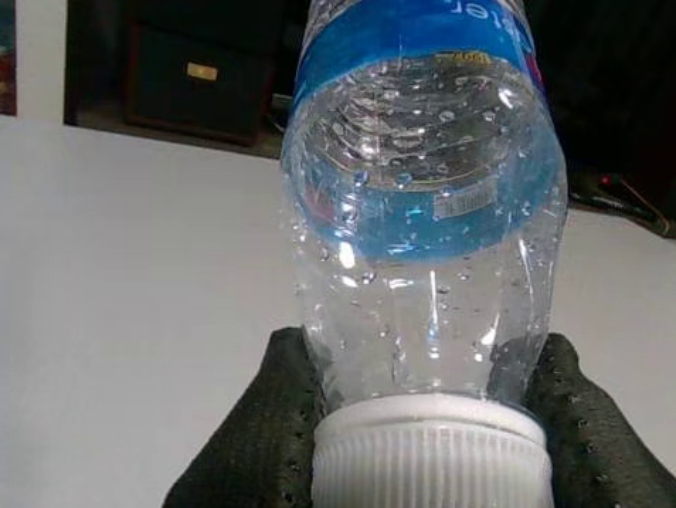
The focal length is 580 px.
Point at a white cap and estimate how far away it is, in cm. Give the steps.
Location: (432, 491)
Opposite edges: (312, 490), (551, 490)
Apparent size = 551 − 312 = 239 px
Physical size ≈ 2.8 cm
Distance from the camera = focal length × physical size / apparent size = 580 × 2.8 / 239 = 6.8 cm
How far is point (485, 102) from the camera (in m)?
0.094
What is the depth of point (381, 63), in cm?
9.6
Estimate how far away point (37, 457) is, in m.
0.204
